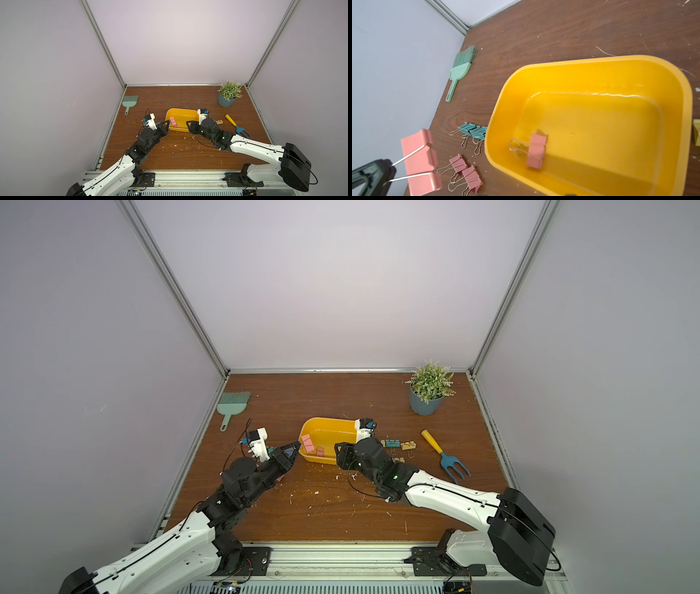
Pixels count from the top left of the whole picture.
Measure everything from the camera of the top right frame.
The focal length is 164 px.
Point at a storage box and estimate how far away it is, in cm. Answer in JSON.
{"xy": [682, 121], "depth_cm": 14.0}
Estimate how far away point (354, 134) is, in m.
0.478
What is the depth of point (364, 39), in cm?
49.8
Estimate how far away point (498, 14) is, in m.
0.607
